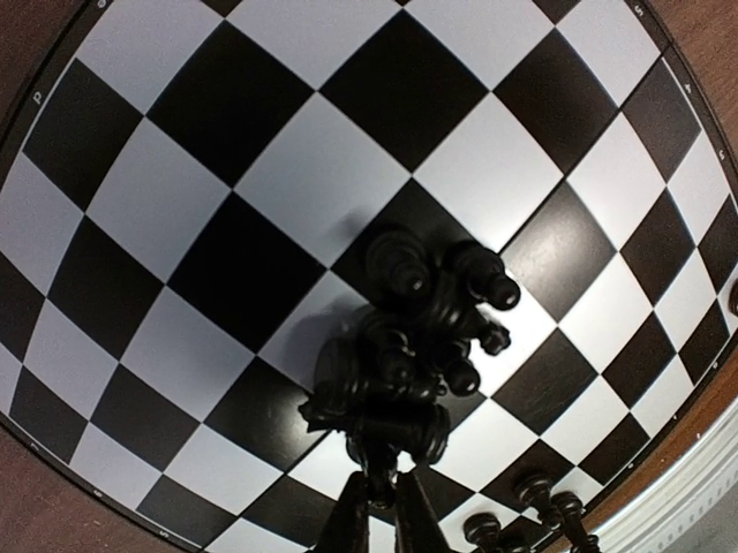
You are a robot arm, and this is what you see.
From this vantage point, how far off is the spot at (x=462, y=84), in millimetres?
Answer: Around 89 mm.
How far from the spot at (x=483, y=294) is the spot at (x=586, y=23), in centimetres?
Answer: Estimated: 8.9 cm.
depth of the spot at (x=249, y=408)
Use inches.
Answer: Roughly 4.2 in.
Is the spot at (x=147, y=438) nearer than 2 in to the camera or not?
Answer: Nope
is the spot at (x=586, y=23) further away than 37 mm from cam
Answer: Yep
